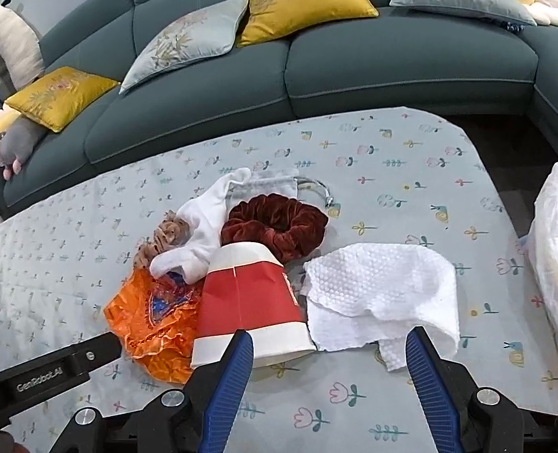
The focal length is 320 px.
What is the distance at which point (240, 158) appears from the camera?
1.280ft

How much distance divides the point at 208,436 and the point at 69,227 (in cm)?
49.2

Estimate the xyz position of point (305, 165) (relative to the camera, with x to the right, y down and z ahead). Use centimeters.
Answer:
(2.8, -6.7, 34.4)

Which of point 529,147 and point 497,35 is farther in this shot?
point 529,147

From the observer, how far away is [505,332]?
17.0 cm

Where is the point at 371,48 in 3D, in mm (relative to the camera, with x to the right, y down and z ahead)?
(209, -450, 679)

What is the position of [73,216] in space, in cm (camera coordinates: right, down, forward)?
(-34.5, -2.5, 44.9)

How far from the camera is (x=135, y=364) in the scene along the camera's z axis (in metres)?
0.25

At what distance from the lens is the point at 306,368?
204 mm

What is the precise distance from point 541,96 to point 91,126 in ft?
4.52

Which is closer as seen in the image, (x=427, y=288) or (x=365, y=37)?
(x=427, y=288)

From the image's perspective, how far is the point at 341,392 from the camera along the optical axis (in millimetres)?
186

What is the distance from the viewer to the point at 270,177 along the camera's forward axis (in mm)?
329

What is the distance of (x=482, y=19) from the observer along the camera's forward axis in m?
0.67

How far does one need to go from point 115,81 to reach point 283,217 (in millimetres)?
1417

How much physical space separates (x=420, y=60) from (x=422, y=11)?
0.937ft

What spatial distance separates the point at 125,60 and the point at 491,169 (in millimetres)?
1545

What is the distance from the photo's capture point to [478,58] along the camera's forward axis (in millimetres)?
605

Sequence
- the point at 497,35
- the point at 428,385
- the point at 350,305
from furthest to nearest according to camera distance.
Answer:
1. the point at 497,35
2. the point at 350,305
3. the point at 428,385

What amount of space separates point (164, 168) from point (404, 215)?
33.8 centimetres

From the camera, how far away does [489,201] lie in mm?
243

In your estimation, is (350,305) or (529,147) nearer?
(350,305)

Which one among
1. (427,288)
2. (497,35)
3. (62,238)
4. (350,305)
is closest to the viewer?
(427,288)
